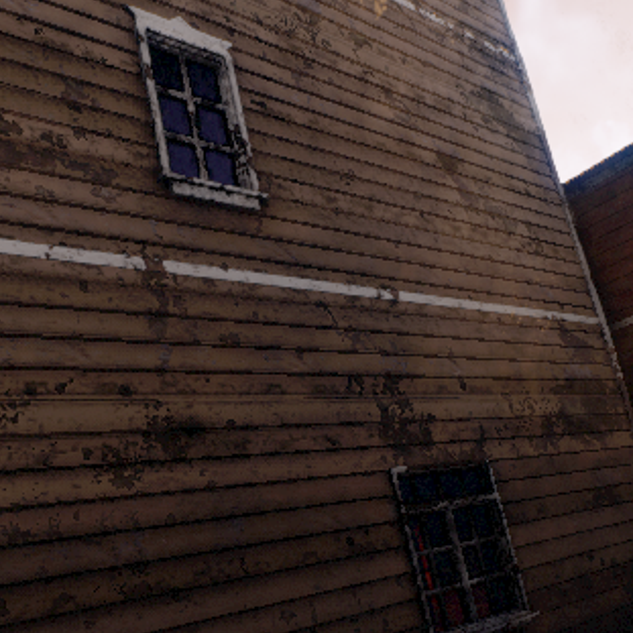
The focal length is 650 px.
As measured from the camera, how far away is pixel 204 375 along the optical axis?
15.4ft

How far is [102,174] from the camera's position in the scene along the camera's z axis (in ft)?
15.8

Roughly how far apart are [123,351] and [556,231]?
22.5ft

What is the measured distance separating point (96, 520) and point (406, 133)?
571cm

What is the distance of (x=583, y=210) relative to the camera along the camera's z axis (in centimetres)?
1028

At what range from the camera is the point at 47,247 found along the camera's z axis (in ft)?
13.9

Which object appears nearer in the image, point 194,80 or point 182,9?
point 182,9

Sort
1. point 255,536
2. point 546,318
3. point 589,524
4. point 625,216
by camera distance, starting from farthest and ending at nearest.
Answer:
1. point 625,216
2. point 546,318
3. point 589,524
4. point 255,536

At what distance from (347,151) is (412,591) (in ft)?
14.0

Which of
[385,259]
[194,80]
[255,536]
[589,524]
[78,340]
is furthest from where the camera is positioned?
[194,80]

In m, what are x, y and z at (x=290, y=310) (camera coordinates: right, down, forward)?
(-0.25, -0.02, 5.56)

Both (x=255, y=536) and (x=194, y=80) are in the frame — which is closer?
(x=255, y=536)

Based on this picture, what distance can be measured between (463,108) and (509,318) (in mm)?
2834

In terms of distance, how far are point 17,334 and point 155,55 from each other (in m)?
5.57

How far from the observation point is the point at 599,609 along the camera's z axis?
6813 mm

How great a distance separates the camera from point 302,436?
508cm

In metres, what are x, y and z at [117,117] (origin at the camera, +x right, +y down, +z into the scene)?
(-1.56, -1.49, 5.16)

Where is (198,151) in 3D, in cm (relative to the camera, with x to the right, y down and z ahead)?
(-102, -133, 566)

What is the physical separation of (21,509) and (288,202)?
12.0 ft

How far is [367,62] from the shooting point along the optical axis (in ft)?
25.8

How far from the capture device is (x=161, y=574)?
382 cm

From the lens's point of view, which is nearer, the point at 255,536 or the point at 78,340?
the point at 78,340

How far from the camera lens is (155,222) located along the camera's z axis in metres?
4.98
